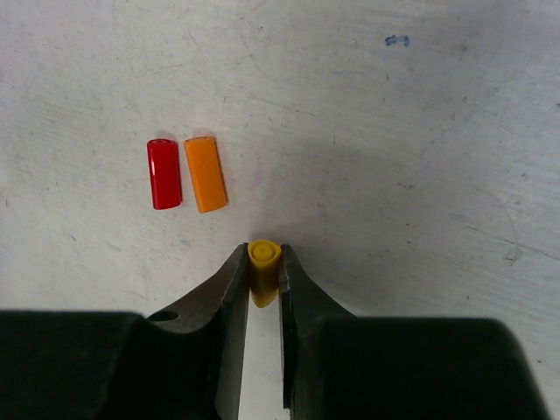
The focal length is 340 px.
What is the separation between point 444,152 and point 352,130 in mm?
30

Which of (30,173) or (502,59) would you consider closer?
(502,59)

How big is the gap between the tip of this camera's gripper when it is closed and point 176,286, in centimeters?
7.3

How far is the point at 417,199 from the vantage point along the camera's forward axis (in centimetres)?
11.6

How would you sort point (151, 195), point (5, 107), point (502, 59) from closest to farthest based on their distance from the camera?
1. point (502, 59)
2. point (151, 195)
3. point (5, 107)

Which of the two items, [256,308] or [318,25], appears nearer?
[318,25]

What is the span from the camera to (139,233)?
189mm

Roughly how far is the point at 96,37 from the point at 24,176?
0.395ft

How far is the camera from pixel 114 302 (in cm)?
23.1

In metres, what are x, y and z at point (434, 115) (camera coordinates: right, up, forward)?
(0.047, 0.030, 0.104)

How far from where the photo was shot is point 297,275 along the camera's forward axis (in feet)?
0.35

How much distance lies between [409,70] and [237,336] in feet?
0.30

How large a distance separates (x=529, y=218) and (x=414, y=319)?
0.309 feet

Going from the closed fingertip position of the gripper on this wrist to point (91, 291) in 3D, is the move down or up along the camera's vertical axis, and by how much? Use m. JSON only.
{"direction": "down", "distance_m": 0.037}

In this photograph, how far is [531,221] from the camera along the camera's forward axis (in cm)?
10.4

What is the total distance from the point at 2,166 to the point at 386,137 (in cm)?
24.5

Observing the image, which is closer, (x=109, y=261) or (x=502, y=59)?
(x=502, y=59)

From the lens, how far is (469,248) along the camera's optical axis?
0.378 feet

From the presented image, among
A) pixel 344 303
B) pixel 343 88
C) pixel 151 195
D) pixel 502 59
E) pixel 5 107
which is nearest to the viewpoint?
pixel 502 59

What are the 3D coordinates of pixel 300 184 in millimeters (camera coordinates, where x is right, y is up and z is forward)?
(8, 12, 133)

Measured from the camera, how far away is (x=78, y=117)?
17.2 cm

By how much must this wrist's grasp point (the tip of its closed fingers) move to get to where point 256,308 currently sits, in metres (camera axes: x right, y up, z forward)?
(-0.006, -0.030, 0.023)

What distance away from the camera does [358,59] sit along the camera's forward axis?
0.11 metres

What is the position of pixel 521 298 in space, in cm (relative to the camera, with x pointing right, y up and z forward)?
(8.2, -2.8, 11.5)

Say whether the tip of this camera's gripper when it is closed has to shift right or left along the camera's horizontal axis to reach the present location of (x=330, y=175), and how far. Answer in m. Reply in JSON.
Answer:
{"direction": "right", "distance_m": 0.025}

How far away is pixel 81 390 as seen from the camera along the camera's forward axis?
1.18 inches
